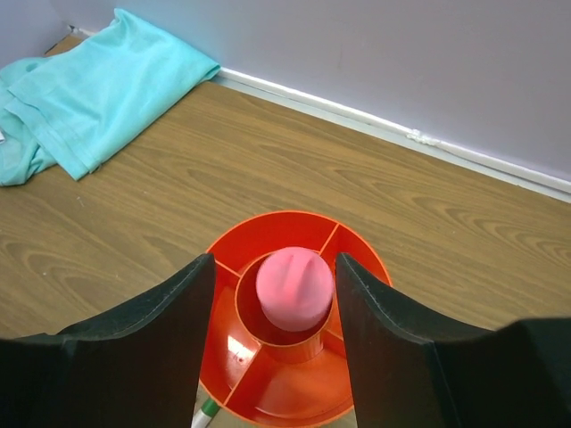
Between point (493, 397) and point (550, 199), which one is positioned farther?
point (550, 199)

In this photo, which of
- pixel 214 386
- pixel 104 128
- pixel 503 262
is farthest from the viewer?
pixel 104 128

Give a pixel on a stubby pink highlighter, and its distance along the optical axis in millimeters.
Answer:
[294, 287], 186 millimeters

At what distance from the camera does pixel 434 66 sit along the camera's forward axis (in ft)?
1.173

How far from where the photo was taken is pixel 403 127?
0.441 meters

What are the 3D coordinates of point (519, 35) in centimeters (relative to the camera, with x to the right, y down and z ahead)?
(19.9, -15.5, 29.8)

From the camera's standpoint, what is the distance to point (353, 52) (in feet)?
1.282

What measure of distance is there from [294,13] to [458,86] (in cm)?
19.4

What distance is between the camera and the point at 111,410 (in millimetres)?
65

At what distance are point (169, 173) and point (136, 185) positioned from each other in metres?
0.040

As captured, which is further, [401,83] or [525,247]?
[401,83]

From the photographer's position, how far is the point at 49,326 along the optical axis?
343 millimetres

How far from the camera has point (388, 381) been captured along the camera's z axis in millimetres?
70

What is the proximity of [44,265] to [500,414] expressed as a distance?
1.458 ft

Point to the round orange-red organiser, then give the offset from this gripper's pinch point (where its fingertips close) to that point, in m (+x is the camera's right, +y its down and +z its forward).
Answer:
(268,235), offset (-0.010, -0.003, 0.146)

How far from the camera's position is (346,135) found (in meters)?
0.430

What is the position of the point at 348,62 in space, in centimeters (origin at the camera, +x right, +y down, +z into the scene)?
(7.0, -17.8, 40.6)

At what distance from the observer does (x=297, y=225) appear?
0.290 m

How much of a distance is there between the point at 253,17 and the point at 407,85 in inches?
7.83
